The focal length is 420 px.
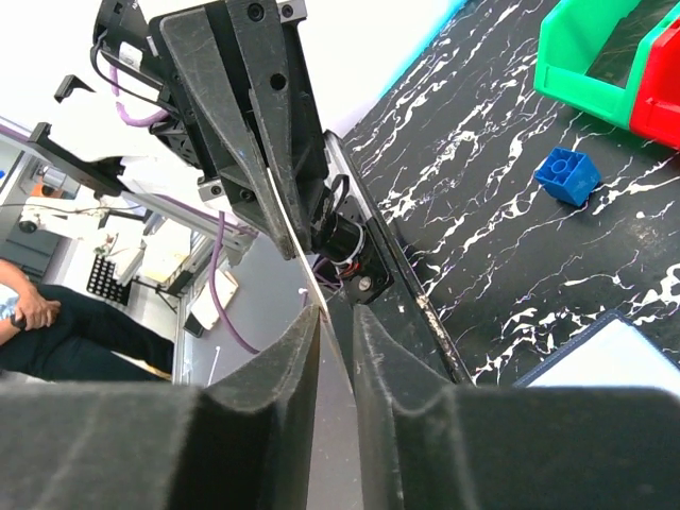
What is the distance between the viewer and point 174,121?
0.343 m

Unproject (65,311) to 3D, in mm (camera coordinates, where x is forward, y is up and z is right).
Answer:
(1578, -201, -1053)

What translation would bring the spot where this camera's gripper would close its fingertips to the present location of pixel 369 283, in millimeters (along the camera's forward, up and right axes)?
(388, -11, 38)

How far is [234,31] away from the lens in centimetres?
19.2

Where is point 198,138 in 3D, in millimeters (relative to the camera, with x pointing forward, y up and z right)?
(229, 67, -79)

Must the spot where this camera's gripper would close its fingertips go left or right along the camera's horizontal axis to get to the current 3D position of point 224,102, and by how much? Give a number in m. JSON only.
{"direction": "left", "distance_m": 0.052}

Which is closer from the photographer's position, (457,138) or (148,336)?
(457,138)

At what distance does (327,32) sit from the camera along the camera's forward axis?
26.85 inches

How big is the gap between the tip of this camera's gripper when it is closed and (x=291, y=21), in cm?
15.5

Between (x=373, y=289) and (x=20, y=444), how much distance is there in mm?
504

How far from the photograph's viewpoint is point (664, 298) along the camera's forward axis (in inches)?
11.84

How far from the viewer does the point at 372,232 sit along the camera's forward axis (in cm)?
58.4

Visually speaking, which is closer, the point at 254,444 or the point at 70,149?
the point at 254,444

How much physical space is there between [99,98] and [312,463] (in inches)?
18.25

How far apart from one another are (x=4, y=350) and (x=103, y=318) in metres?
0.337

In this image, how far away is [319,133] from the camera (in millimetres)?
234

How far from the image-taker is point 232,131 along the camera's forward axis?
0.188 metres

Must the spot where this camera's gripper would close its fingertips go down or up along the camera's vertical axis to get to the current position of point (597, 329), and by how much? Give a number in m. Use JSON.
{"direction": "down", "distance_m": 0.035}

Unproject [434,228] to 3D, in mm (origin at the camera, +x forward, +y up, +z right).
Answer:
(501, 36, 112)

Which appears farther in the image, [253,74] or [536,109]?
[536,109]

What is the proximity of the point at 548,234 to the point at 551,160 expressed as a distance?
0.067 metres

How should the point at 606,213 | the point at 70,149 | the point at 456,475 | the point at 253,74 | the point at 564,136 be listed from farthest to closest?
the point at 70,149
the point at 564,136
the point at 606,213
the point at 253,74
the point at 456,475

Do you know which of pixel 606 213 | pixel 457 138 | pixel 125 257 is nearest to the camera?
pixel 606 213

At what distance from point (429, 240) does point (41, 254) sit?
9.339 feet

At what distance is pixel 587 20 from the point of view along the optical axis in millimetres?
393

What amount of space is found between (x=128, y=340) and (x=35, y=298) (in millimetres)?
406

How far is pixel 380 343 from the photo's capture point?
0.345 feet
